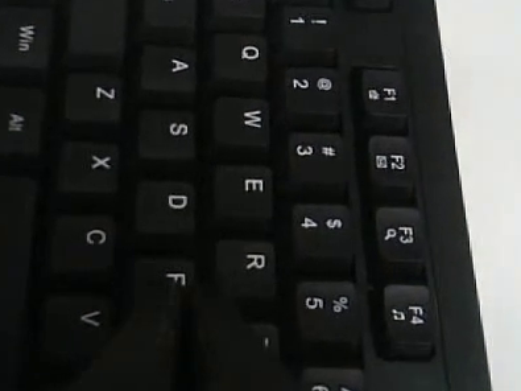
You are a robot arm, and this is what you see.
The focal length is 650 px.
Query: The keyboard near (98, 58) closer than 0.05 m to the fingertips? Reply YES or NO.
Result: NO
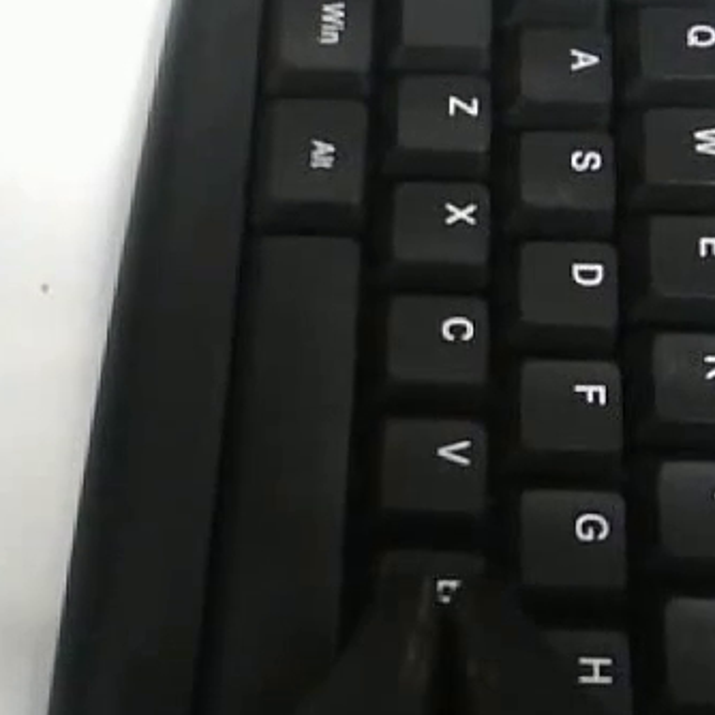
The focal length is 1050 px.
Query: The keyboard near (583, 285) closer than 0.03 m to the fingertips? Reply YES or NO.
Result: NO
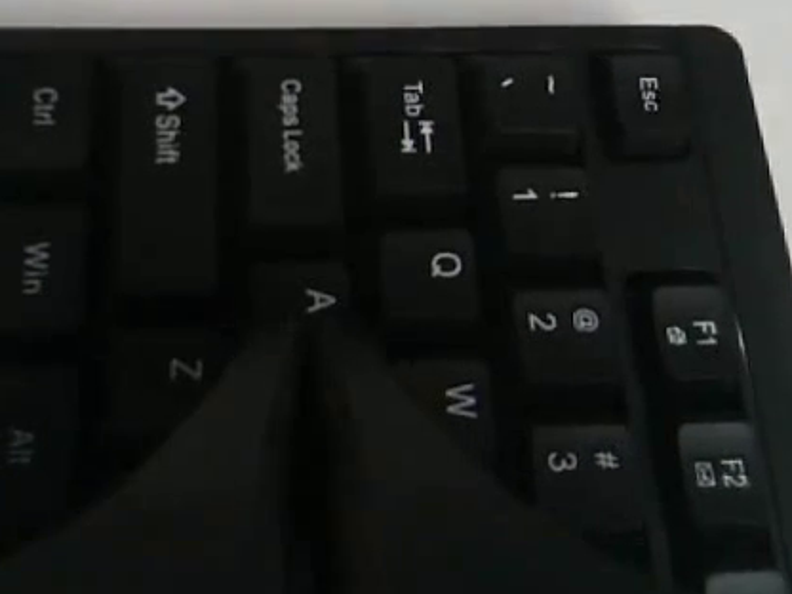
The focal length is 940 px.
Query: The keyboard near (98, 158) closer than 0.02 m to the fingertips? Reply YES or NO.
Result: NO
